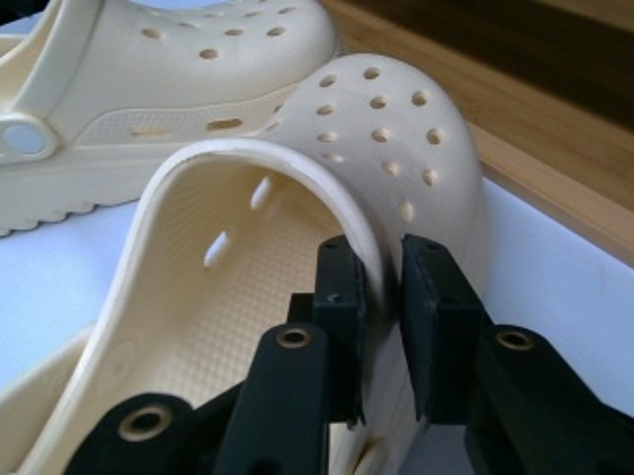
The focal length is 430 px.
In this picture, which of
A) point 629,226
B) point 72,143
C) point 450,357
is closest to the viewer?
point 450,357

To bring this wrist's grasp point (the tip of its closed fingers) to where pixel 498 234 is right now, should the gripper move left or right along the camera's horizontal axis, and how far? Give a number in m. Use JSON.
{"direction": "right", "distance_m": 0.073}

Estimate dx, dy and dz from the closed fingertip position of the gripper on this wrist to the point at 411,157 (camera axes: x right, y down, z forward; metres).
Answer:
(0.020, -0.035, 0.042)

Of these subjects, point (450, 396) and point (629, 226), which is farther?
point (629, 226)

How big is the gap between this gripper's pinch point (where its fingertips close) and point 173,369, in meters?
0.09

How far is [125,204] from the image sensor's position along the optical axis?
0.25 meters

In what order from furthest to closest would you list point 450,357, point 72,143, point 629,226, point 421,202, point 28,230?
point 28,230, point 72,143, point 629,226, point 421,202, point 450,357

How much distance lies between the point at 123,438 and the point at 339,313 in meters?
0.04

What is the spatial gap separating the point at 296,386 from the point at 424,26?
1.046 feet

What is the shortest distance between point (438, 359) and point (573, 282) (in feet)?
0.47

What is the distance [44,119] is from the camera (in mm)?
205

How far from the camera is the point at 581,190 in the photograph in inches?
7.97

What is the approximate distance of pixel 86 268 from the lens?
0.23 metres

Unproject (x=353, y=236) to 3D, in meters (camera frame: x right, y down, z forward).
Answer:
(0.008, 0.000, 0.093)

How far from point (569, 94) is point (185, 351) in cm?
25.2

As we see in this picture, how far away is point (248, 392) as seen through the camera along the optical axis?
58 mm

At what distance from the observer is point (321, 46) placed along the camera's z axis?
22.2cm

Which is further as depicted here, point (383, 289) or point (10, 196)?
point (10, 196)

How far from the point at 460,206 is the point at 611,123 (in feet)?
0.47

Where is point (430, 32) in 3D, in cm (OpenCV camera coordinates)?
(8.3, -14.8, 30.6)

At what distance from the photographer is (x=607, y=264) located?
18.4 centimetres

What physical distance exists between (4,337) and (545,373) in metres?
0.24

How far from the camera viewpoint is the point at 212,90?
0.707 feet

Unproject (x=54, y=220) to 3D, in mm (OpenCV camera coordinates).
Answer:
(-149, -10, 250)

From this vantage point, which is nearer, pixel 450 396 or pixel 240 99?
pixel 450 396

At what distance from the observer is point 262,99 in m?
0.22

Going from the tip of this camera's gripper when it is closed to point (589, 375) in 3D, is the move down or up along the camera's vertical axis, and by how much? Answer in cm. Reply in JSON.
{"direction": "down", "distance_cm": 4.6}
